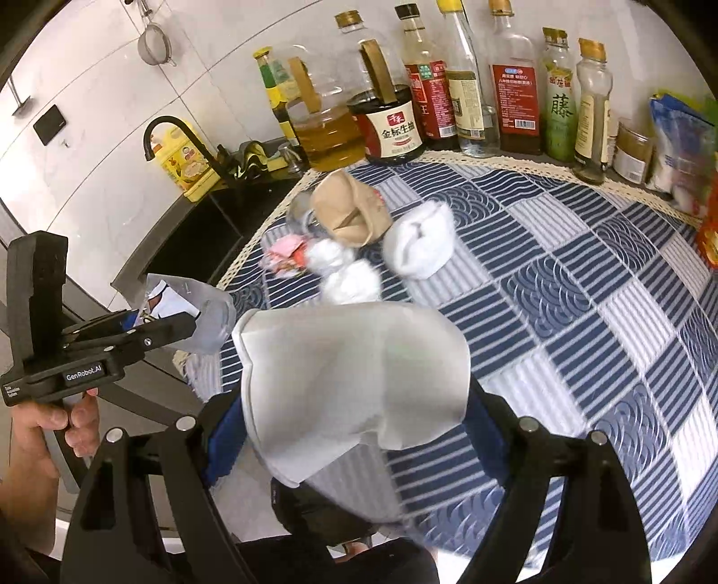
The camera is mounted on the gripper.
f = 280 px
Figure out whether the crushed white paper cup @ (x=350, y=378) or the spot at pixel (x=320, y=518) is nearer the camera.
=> The crushed white paper cup @ (x=350, y=378) is the nearer one.
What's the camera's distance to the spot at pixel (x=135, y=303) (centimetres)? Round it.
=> 49 cm, roughly.
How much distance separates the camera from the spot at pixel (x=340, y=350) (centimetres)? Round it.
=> That's 9 cm.
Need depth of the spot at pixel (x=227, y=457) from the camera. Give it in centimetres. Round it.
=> Depth: 7 cm.
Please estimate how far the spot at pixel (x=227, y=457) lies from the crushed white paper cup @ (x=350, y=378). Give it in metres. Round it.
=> ~0.05 m
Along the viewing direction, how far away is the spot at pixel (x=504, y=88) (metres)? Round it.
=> That's 0.25 m.
